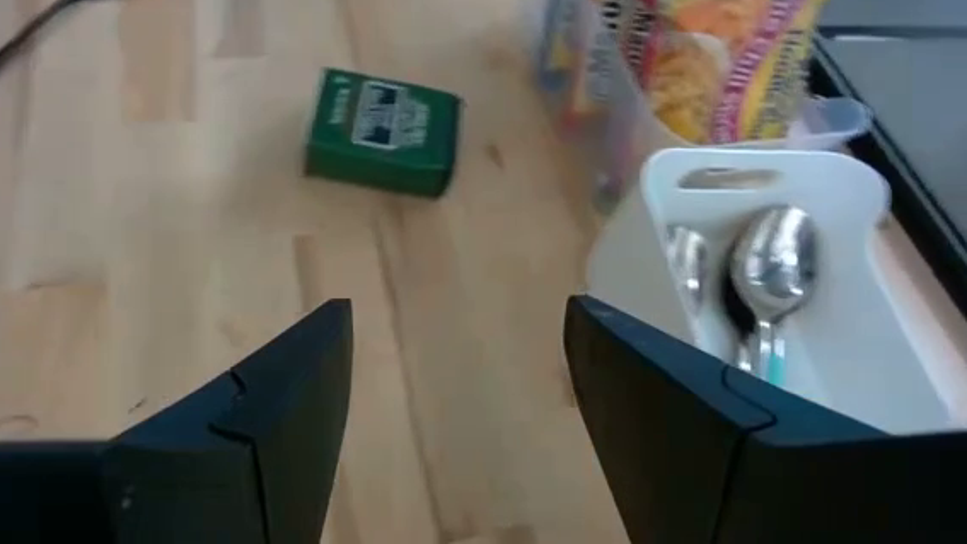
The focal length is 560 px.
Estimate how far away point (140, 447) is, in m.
0.040
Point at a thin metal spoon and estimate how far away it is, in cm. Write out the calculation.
Position in the image: (775, 253)
Edge pixels: (748, 356), (791, 207)
Size in the image = √((791 - 748)² + (356 - 207)²) = 155 px
Physical size ≈ 8.3 cm
Depth = focal length × physical size / size in the image = 560 × 8.3 / 155 = 30.0 cm
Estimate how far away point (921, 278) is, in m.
0.355
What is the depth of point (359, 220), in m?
0.302
